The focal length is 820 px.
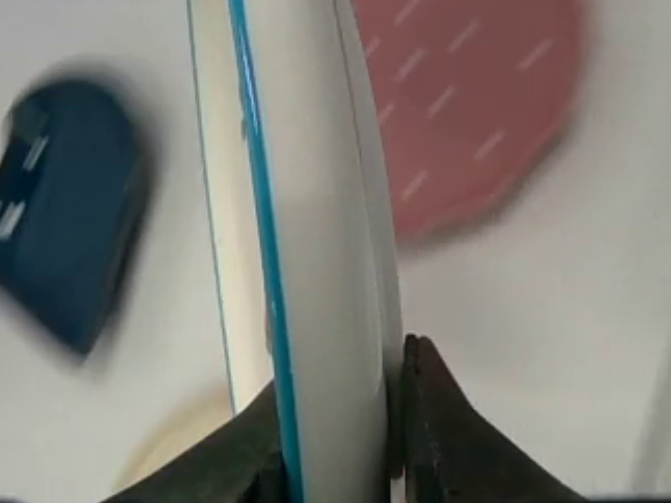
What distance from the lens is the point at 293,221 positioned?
0.095 meters

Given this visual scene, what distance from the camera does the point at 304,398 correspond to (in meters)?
0.094

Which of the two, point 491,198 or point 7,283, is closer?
point 491,198

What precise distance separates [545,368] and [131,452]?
0.829ft

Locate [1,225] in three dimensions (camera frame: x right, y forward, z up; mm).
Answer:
(-225, 572, 17)

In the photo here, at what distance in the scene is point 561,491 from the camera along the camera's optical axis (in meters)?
0.079

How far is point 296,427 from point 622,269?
0.283 m

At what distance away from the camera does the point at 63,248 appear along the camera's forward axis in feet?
1.801

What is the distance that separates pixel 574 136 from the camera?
1.236ft

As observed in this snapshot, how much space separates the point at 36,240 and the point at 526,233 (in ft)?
1.118

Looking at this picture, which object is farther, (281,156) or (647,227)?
(647,227)

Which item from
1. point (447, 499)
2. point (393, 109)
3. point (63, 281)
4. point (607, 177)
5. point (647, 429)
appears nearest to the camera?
point (447, 499)

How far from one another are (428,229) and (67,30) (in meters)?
0.376

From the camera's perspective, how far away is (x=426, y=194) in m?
0.409

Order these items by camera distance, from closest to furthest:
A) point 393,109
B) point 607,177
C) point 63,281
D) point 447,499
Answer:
point 447,499
point 607,177
point 393,109
point 63,281

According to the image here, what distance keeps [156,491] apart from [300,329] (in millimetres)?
23

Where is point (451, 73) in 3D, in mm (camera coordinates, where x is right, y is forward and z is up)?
(60, 418, 91)

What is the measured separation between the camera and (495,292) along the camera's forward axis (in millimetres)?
380

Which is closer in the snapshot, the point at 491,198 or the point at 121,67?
the point at 491,198

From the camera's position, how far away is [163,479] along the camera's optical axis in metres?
0.087

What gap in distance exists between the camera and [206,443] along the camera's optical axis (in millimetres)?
98

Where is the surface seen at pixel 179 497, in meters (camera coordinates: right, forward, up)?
(-0.015, 0.080, -0.024)
